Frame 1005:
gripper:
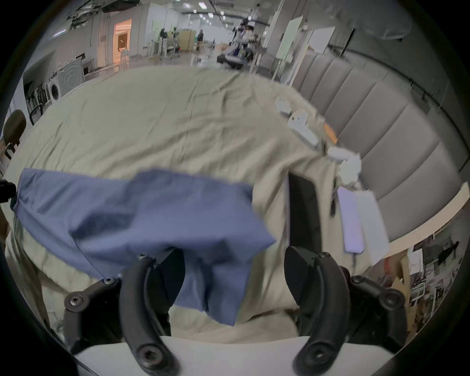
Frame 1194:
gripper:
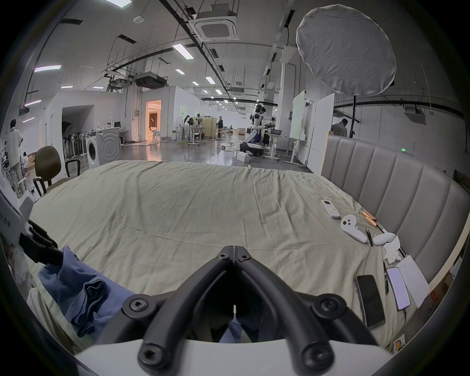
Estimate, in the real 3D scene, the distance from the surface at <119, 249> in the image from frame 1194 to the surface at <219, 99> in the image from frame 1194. 775.6 cm
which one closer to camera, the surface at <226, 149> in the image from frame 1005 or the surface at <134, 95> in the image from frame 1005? the surface at <226, 149> in the image from frame 1005
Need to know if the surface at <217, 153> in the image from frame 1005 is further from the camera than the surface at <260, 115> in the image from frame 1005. nope
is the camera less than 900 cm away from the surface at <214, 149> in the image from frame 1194 yep
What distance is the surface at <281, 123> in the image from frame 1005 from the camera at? 39.6 cm
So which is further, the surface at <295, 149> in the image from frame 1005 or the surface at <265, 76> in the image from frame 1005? the surface at <265, 76> in the image from frame 1005
